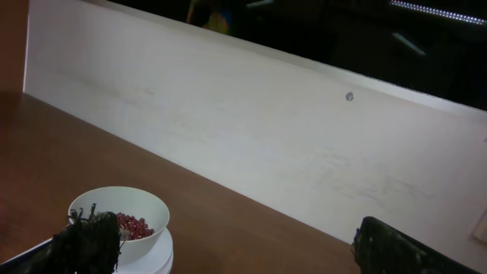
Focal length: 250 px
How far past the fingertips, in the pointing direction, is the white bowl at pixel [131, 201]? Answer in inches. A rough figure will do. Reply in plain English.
The gripper's remaining advance to be level with the white bowl at pixel [131, 201] is 9 in.
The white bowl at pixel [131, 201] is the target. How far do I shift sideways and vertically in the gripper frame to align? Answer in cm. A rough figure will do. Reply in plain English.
In the gripper's frame, pointing the fingers straight at the white bowl at pixel [131, 201] calls for a shift of 17 cm to the left and 17 cm down.
